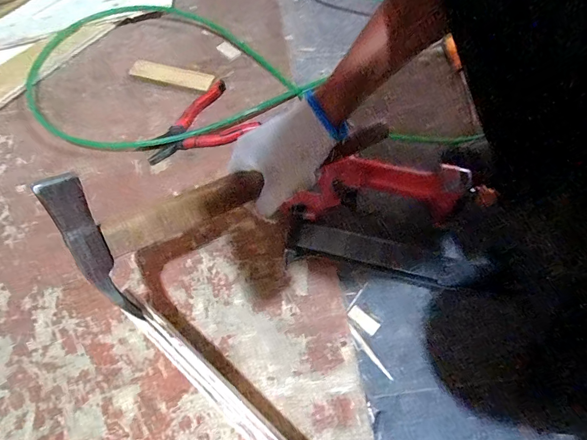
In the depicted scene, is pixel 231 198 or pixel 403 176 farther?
pixel 403 176

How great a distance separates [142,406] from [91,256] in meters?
0.213

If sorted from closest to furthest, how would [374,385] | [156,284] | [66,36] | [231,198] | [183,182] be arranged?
[231,198], [374,385], [156,284], [183,182], [66,36]

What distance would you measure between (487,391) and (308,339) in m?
0.221

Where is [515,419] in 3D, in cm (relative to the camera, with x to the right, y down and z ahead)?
(25.4, 22.9, 39.6)

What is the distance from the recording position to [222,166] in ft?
1.775

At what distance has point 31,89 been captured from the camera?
0.626 meters

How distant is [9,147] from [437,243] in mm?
685

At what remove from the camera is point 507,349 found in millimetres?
431

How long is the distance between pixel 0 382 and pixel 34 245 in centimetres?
18.0

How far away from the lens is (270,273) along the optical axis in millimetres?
458

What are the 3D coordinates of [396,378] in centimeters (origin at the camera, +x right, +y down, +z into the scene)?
(12.3, 19.1, 41.5)

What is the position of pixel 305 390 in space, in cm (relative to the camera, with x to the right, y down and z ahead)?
(1.4, 19.6, 39.2)

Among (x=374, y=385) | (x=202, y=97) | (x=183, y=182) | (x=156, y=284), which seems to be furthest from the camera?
(x=202, y=97)

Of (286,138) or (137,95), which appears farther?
(137,95)

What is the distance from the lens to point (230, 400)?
30.9 centimetres

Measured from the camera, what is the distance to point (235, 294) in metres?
0.446

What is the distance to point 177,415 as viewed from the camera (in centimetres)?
38.1

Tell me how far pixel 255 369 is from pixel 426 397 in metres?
0.204

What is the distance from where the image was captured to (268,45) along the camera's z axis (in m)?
0.690

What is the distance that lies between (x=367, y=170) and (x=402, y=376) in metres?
0.265

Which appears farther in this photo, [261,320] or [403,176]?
[403,176]

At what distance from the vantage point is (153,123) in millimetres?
590
